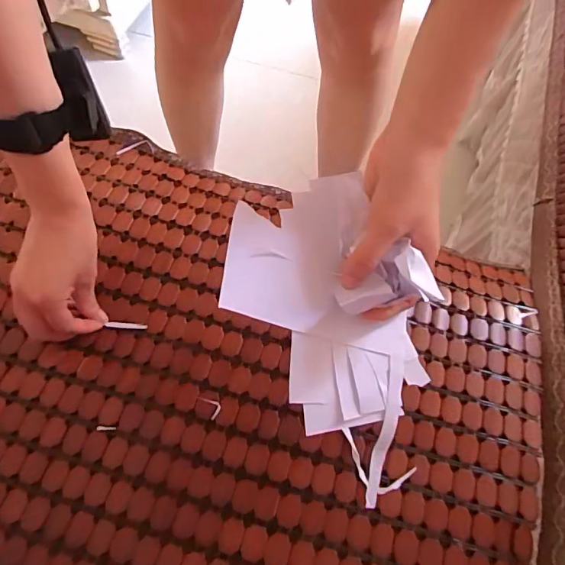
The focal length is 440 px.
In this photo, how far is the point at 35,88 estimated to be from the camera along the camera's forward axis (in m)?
0.29

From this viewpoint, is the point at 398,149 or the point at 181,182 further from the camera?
the point at 181,182

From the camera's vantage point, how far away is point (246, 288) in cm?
27.7

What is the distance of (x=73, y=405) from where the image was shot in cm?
37.1

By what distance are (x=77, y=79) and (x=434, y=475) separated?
0.41 m

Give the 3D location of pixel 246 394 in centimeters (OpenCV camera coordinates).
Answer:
(-3.1, 9.7, 38.2)

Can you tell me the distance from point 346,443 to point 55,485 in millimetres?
232

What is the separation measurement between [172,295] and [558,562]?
0.39 m

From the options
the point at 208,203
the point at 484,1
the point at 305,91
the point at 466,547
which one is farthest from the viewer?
the point at 305,91

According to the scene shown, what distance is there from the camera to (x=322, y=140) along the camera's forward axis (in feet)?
2.31

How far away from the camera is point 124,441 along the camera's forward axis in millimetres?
360

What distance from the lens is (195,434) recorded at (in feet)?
1.20

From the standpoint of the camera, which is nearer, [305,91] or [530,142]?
[530,142]

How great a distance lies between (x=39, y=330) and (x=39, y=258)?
6.3 cm

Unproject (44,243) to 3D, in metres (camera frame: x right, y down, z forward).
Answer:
(-0.183, -0.030, 0.340)

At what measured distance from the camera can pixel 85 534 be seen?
0.33 m

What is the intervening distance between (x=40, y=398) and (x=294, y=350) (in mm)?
235

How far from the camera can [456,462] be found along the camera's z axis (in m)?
0.36

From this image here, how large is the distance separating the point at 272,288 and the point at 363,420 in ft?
0.36

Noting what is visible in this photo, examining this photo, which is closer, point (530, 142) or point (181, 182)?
point (181, 182)

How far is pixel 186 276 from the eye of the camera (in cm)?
42.7

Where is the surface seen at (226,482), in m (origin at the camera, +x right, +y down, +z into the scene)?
(-0.044, 0.158, 0.349)

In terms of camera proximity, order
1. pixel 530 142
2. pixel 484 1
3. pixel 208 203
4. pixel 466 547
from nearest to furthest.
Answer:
pixel 484 1
pixel 466 547
pixel 208 203
pixel 530 142
